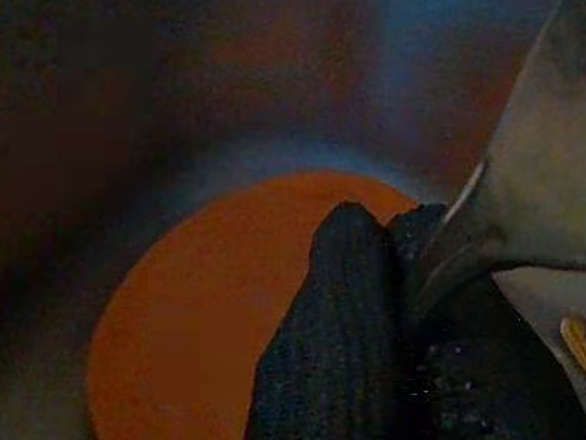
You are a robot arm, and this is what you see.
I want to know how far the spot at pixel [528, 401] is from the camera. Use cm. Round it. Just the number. 6
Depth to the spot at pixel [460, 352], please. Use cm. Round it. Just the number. 6
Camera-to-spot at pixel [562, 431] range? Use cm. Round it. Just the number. 6
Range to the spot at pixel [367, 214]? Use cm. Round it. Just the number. 9
